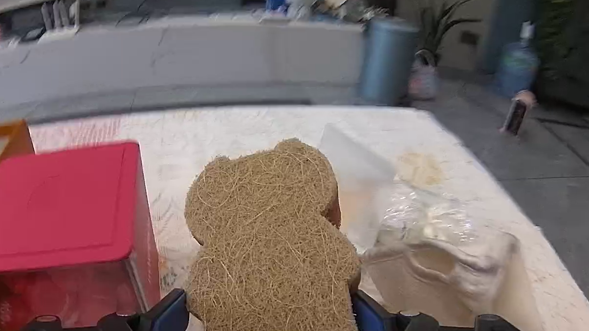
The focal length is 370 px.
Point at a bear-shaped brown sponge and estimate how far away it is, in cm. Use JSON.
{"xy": [270, 255], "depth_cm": 12.9}
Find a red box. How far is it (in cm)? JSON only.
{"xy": [60, 221], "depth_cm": 17.1}
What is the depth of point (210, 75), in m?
1.622
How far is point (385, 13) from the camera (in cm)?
176.7
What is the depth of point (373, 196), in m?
0.318
